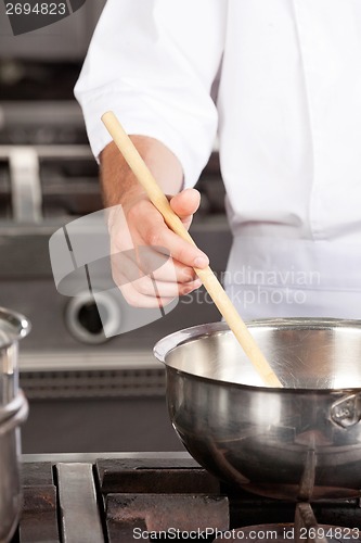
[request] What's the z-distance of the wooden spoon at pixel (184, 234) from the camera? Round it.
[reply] 1.3 meters.
